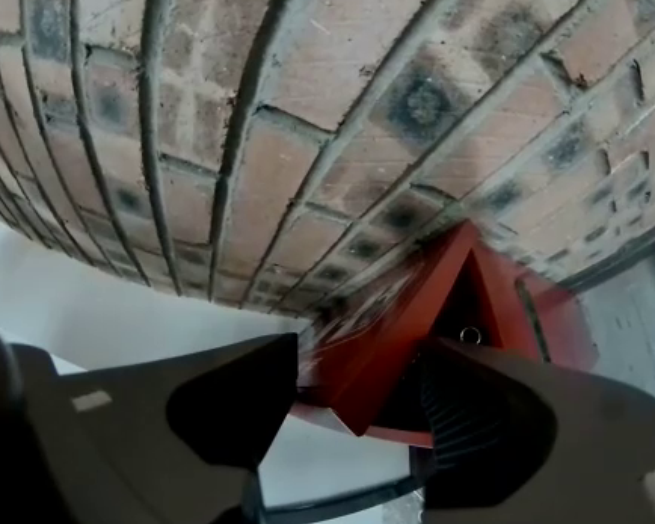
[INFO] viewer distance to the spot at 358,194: 17.2 centimetres
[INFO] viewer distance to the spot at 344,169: 15.0 centimetres
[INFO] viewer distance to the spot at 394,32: 7.0 centimetres
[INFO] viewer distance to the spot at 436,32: 6.6 centimetres
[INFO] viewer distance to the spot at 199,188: 17.1 centimetres
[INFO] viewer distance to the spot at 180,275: 33.7 centimetres
